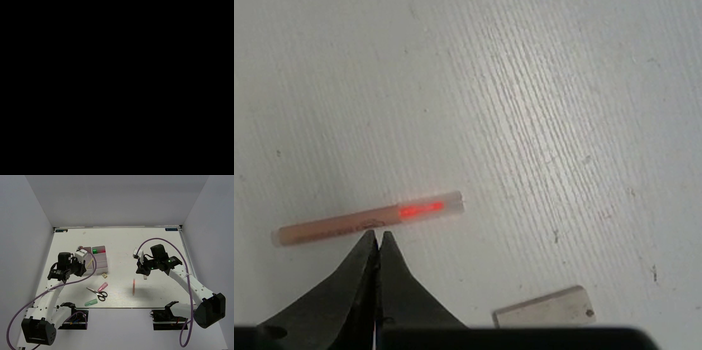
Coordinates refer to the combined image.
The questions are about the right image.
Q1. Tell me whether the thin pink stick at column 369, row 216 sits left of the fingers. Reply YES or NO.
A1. YES

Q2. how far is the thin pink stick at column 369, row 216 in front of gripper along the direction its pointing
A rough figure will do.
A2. about 95 millimeters

